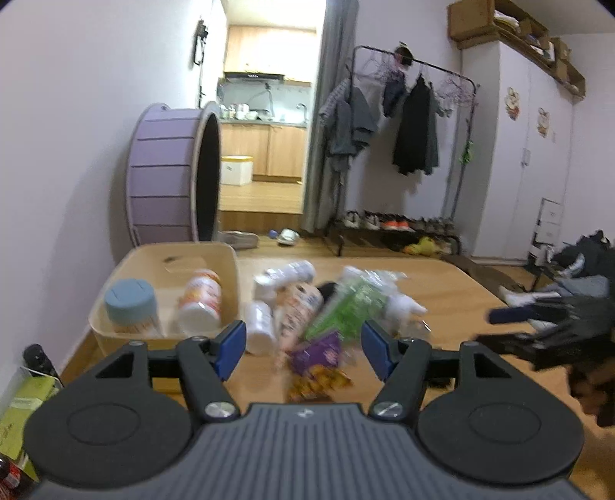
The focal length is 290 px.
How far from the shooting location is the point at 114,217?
1026 millimetres

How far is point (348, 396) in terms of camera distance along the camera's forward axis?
0.784ft

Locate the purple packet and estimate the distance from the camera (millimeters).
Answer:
[317,352], 250 millimeters

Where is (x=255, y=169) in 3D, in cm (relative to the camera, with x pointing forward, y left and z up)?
(347.9, 64.8, 101.3)

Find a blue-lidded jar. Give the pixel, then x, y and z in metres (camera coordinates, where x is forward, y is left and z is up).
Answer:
(130,304), at (0.200, 0.144, -0.044)

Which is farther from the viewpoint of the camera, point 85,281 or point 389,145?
point 389,145

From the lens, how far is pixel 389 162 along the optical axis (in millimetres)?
2105

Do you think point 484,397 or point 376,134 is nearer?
point 484,397

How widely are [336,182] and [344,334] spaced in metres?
1.799

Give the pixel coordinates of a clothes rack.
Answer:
(442, 68)

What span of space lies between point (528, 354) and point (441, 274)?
382 millimetres

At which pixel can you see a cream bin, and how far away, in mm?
[165, 293], 358 mm

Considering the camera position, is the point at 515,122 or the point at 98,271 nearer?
the point at 98,271

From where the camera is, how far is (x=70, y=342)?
676 mm

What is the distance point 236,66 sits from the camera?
3.114 meters

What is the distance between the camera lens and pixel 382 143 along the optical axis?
2.049 meters

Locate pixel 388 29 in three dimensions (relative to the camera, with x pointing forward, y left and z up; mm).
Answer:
(1723, -652, 1764)

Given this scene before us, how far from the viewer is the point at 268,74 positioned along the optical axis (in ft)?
10.568

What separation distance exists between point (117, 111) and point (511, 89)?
2.510 metres

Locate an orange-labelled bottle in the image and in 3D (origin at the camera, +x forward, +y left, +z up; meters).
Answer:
(202, 297), at (0.287, 0.111, -0.049)

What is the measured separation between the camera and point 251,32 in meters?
2.952

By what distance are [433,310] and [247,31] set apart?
13.291 feet
